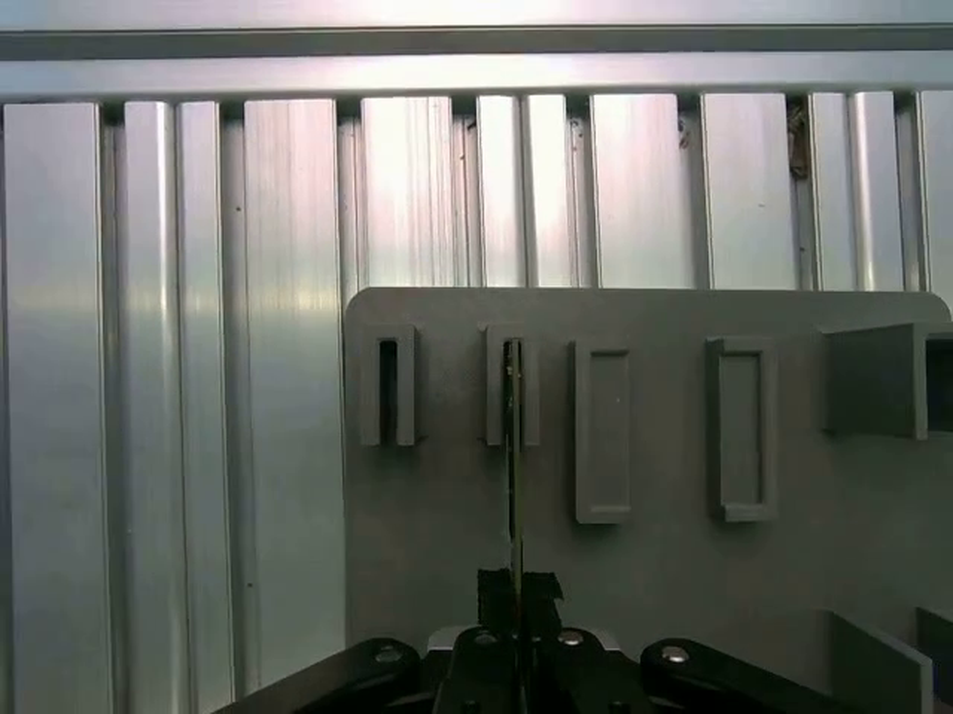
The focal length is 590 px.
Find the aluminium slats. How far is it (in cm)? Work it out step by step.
Pixel: (298, 298)
Edges: (247, 395), (340, 395)
Span in the image = 340 - 247 = 93 px
Physical span ≈ 3.1 cm
Depth = focal length × physical span / span in the image = 590 × 3.1 / 93 = 19.7 cm
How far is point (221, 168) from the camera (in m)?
0.202
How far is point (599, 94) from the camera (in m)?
0.207
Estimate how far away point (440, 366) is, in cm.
19.3
